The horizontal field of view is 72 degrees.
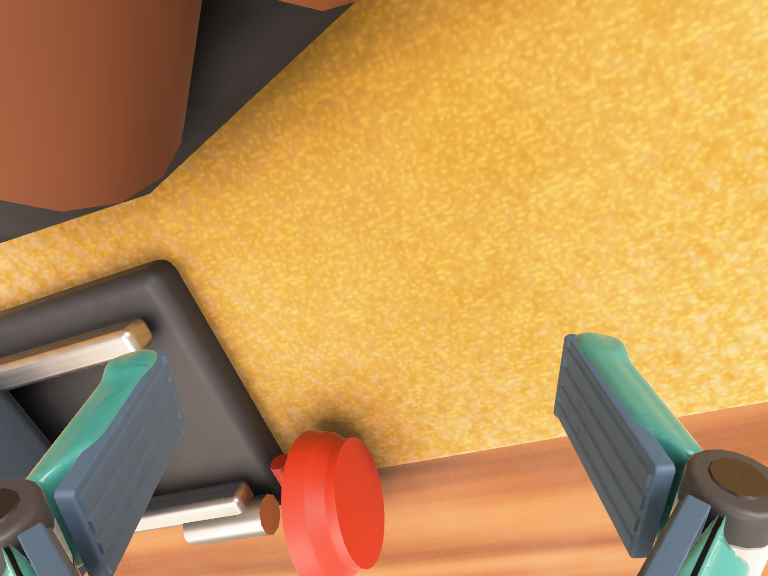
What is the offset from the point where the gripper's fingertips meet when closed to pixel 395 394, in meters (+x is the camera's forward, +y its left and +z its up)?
(0.075, -0.008, -0.019)

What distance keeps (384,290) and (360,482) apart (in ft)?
0.26

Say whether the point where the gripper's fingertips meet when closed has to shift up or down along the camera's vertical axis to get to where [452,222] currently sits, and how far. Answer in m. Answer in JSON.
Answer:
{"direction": "up", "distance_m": 0.045}

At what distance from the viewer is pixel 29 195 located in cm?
10.5

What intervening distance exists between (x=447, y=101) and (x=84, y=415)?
124 mm

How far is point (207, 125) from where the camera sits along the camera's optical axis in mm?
128

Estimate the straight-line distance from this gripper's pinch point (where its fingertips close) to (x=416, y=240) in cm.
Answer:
6.1

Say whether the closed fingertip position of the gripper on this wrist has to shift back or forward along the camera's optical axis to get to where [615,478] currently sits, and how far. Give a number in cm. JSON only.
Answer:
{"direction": "back", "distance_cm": 2.9}

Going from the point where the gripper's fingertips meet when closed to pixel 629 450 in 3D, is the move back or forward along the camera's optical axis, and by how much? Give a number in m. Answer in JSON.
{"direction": "back", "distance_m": 0.037}

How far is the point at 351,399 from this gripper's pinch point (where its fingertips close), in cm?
8.3

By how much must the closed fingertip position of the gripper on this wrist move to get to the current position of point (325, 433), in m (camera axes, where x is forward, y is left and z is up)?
(0.077, 0.020, -0.035)

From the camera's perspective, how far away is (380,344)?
0.20m

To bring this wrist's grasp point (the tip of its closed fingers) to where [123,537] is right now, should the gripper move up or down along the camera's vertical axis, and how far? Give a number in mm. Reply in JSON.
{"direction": "down", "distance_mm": 26}

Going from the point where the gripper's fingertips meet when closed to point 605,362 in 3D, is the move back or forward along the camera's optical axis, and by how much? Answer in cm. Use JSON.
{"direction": "back", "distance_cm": 1.8}

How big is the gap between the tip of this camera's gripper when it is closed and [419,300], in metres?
0.06

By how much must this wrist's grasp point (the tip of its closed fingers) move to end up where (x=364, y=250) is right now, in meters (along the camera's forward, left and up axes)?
(0.048, 0.003, 0.036)

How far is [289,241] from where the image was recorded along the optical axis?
18.5 cm

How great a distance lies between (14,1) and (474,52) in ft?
0.37

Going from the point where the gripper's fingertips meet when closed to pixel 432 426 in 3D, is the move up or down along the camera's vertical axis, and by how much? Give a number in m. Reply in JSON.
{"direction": "down", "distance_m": 0.033}

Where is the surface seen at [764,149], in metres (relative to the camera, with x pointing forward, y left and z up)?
(0.151, -0.109, 0.040)
